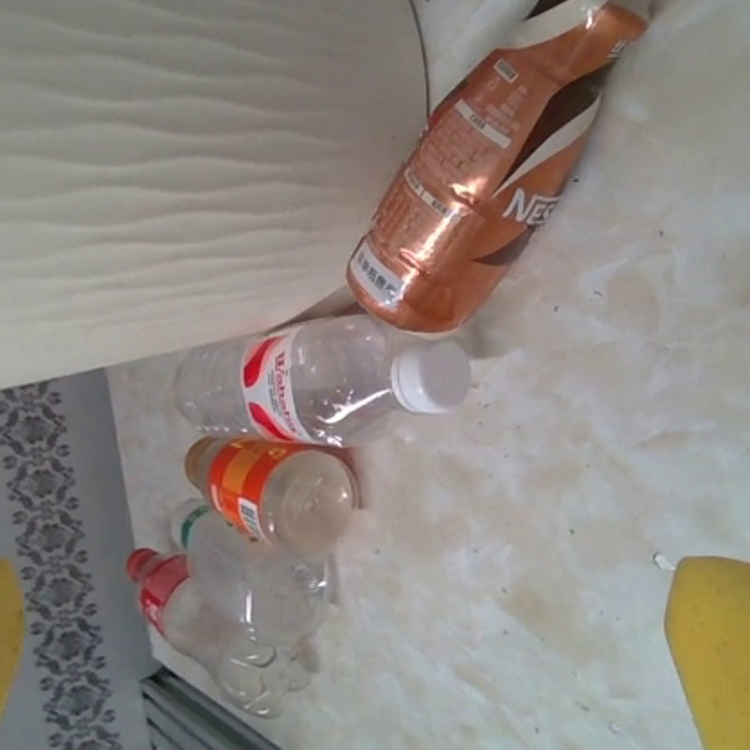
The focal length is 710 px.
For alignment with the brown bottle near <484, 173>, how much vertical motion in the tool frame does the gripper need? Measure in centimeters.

Up: 1.4 cm.

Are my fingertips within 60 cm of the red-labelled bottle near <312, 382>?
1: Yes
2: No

1

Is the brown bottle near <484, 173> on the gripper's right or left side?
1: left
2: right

2

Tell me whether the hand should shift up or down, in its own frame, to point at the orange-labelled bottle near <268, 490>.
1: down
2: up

1

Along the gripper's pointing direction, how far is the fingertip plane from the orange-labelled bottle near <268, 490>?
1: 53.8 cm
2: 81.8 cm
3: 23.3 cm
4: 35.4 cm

3

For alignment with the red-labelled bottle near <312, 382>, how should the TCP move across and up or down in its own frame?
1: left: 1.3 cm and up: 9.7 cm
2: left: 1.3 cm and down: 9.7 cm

2

